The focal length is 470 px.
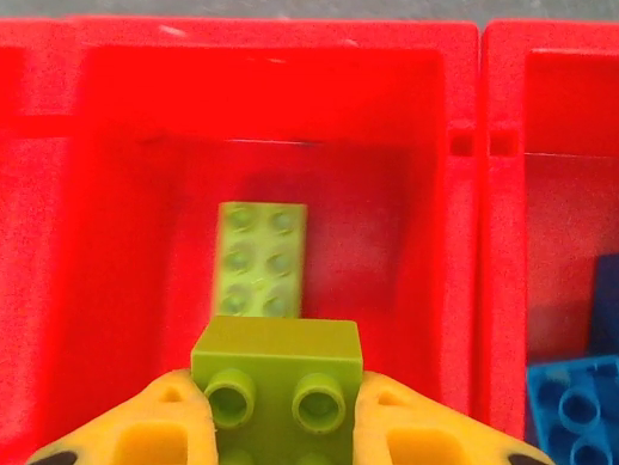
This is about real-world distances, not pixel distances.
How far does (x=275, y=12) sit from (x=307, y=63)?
0.320 feet

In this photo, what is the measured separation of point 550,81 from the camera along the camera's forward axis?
13.4 centimetres

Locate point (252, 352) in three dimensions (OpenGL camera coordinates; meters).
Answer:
(-0.011, -0.022, -0.086)

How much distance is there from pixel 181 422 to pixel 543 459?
5.2 centimetres

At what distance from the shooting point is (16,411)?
11.9 centimetres

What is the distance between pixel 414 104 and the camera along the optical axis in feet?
0.497

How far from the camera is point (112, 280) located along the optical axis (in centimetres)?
16.1

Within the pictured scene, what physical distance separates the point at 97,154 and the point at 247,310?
0.075 meters

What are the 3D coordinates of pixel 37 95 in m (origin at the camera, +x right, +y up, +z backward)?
(-0.079, 0.040, -0.131)

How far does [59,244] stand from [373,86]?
0.104 m

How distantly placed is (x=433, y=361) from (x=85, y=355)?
10.7 cm

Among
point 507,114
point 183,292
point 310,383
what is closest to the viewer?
point 310,383

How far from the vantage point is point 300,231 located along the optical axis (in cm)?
17.7

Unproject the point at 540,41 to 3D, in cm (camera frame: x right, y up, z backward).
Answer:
(6.0, 4.9, -12.1)

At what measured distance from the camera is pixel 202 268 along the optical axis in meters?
0.197

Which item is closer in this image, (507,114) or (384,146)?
(507,114)

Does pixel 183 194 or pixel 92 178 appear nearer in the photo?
pixel 92 178

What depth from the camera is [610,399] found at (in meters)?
0.158

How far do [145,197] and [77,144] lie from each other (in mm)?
46

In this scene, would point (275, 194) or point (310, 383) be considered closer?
point (310, 383)

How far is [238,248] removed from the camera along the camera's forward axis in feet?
0.574

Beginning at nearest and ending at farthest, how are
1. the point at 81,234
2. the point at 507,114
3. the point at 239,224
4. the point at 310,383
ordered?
the point at 310,383
the point at 507,114
the point at 81,234
the point at 239,224

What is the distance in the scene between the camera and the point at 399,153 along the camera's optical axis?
19.5 cm
